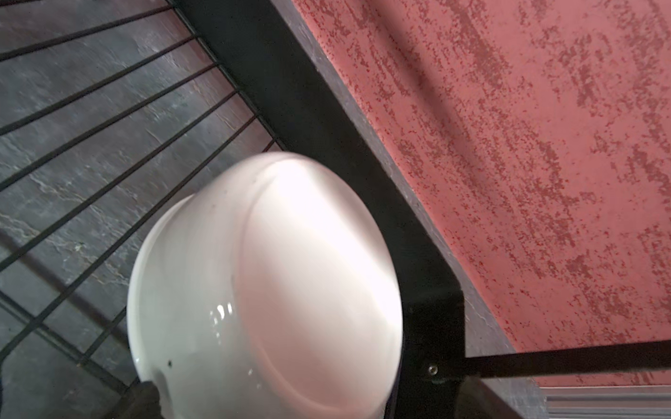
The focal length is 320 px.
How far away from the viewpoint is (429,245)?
0.728 ft

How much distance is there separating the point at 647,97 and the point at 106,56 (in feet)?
1.413

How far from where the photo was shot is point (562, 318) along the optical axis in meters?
0.481

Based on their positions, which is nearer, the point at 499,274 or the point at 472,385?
the point at 472,385

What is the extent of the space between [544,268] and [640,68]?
23.0 cm

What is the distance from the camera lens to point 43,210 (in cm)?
11.4

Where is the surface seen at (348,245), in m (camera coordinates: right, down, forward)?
(0.005, 0.014, 0.139)

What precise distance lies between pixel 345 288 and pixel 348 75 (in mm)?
319

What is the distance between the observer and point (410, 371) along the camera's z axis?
211mm

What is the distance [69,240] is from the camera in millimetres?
117

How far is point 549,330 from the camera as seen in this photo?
0.501 metres

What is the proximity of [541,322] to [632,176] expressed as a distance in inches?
9.09

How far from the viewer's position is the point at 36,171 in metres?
0.116

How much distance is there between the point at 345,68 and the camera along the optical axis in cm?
38.9

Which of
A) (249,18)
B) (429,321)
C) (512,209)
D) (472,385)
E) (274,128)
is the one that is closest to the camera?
(472,385)

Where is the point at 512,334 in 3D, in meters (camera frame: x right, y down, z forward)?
(0.273, 0.183, 0.528)

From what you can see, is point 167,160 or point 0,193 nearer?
point 0,193

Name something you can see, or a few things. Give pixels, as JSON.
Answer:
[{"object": "black wire two-tier dish rack", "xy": [299, 87]}, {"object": "plain white glossy bowl", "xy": [263, 304]}]
